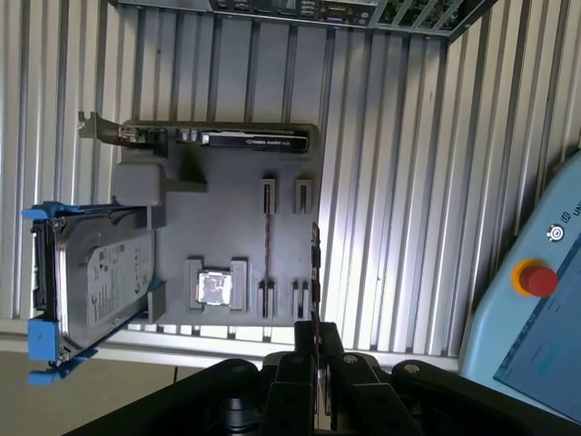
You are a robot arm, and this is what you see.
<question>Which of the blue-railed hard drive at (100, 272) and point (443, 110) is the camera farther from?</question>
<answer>point (443, 110)</answer>
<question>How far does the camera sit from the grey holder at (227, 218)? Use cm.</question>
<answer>around 37.8 cm</answer>
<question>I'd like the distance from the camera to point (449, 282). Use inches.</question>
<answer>around 15.5 in</answer>
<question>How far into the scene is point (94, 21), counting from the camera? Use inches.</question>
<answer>around 14.3 in</answer>
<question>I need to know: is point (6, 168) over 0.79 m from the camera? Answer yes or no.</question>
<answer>no</answer>
